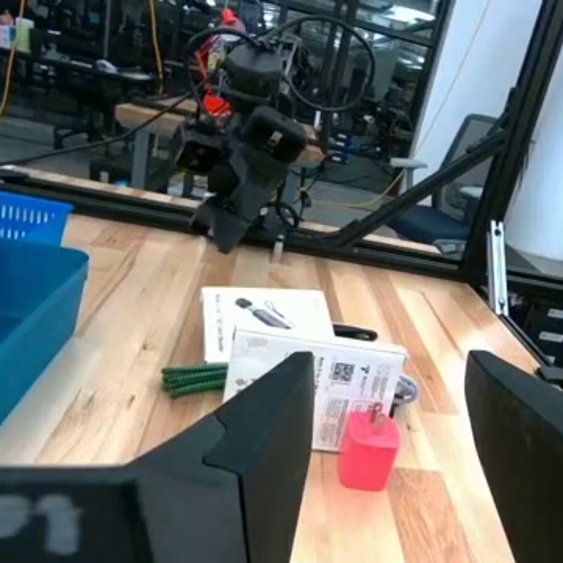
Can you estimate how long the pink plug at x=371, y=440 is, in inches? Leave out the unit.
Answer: 2.1
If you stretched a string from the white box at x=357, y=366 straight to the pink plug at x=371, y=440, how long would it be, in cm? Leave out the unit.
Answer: 4.7
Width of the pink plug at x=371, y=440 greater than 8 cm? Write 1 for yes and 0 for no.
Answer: 0
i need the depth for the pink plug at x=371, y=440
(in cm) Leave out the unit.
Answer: 32.3
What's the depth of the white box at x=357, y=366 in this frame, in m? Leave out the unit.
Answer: 0.331
